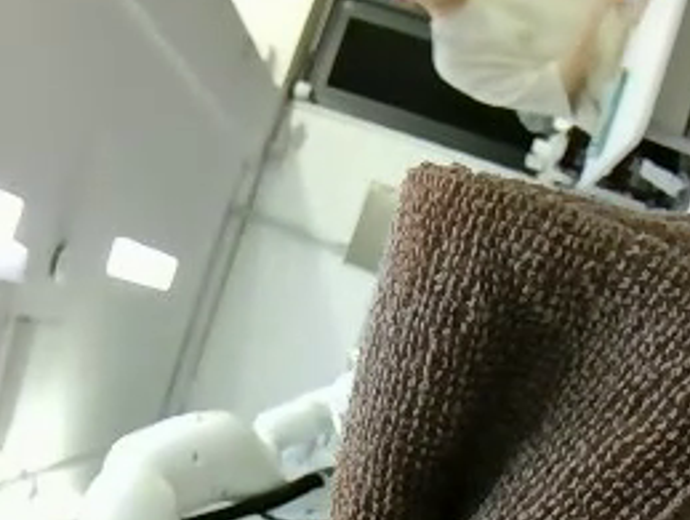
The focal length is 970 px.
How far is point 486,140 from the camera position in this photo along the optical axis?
5531 millimetres

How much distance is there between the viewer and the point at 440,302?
11.1 cm

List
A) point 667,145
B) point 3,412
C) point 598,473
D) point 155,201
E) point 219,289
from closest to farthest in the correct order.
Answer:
point 598,473
point 667,145
point 3,412
point 155,201
point 219,289

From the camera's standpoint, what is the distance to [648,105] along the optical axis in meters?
1.77

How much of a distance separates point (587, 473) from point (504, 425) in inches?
0.45

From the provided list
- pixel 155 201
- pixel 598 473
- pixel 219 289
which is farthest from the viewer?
pixel 219 289

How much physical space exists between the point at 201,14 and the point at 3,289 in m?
1.74

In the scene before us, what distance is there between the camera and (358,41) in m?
5.70

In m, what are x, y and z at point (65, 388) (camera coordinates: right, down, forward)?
(-1.238, 0.542, 4.157)

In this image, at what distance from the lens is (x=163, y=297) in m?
5.05

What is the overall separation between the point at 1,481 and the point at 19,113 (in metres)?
1.55

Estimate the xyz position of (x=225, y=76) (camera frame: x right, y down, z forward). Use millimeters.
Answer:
(-622, -968, 5020)

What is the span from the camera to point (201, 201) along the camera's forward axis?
5189mm

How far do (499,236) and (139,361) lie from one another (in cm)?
501.0

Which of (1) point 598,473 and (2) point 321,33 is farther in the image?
(2) point 321,33

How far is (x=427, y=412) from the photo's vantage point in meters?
0.11

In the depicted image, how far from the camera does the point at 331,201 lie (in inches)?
218.49

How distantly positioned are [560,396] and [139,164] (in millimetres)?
4282

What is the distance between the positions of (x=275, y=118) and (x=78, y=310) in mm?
2064

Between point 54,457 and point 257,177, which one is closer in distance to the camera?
point 54,457

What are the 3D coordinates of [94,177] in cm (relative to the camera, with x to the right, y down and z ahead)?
(-100.3, -34.8, 383.7)

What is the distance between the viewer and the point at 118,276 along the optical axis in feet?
14.26

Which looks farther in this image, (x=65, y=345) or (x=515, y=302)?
(x=65, y=345)
